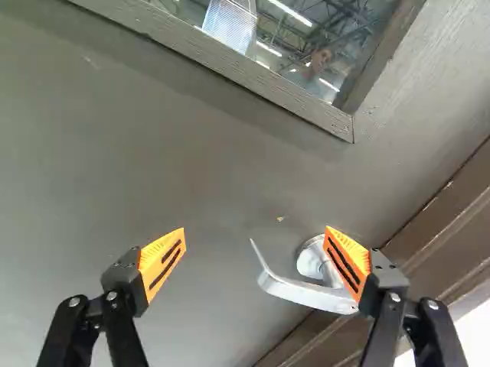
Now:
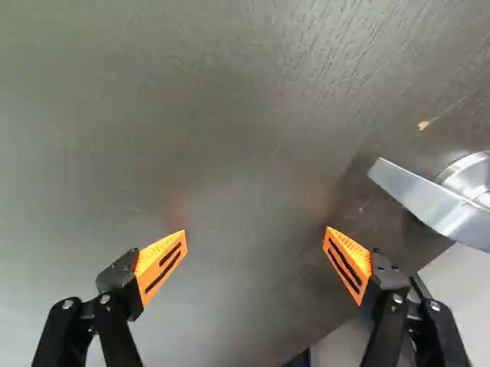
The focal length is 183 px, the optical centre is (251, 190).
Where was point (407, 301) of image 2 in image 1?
on the gripper
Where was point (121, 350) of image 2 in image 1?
on the gripper
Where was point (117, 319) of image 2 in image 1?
on the gripper
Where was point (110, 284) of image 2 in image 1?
on the gripper
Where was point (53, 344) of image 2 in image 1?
on the gripper
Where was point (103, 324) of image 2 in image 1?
on the gripper
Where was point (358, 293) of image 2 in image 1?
on the gripper
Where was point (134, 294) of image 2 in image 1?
on the gripper
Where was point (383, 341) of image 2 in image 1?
on the gripper
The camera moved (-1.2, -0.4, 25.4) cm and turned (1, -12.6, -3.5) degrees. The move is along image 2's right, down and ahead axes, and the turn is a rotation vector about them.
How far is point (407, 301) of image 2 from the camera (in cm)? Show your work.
Match in image 1: it moves with the camera, so can't triangulate
Depth ≈ 10.6 cm
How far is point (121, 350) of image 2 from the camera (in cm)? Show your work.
Match in image 1: it moves with the camera, so can't triangulate
Depth ≈ 7.9 cm
